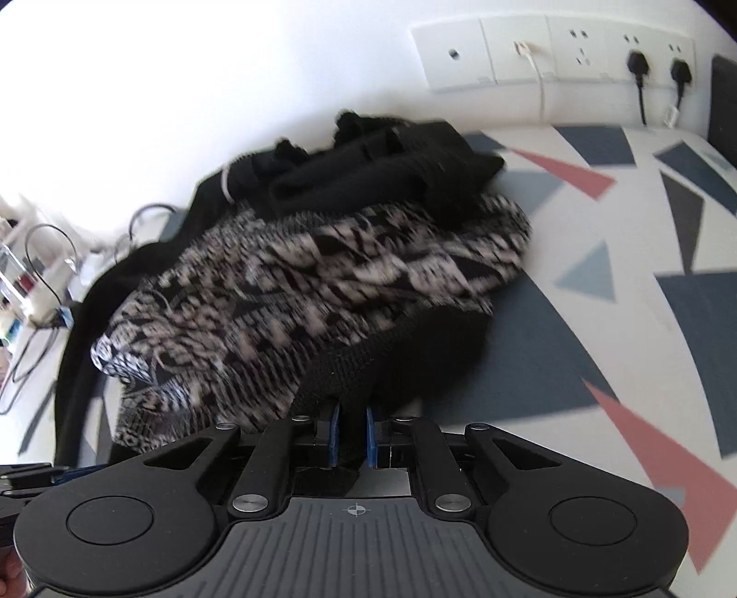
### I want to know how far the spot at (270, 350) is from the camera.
roughly 21.5 centimetres

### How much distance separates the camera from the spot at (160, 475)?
roughly 5.8 centimetres

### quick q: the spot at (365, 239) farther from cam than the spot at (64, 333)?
no

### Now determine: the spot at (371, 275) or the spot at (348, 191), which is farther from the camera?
the spot at (348, 191)

